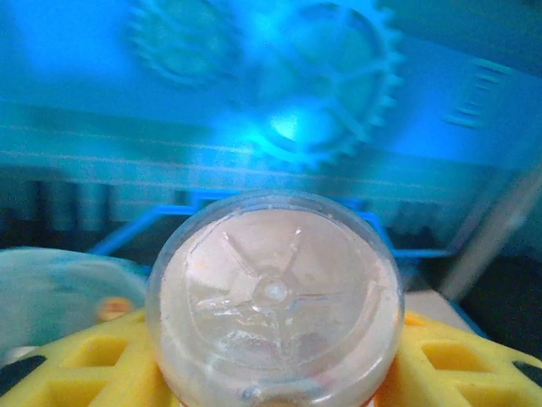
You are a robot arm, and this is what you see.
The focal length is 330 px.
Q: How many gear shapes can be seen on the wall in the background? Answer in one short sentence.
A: There are two gear shapes on the wall.
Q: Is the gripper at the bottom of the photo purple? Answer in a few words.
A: No, it's yellow.
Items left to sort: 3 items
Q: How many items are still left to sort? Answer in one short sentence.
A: There are 3 items left to sort.
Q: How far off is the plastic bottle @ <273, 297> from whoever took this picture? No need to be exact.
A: 0.07 m
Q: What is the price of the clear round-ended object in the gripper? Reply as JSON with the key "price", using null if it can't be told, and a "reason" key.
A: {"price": null, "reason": "The price can't be told from the photo."}
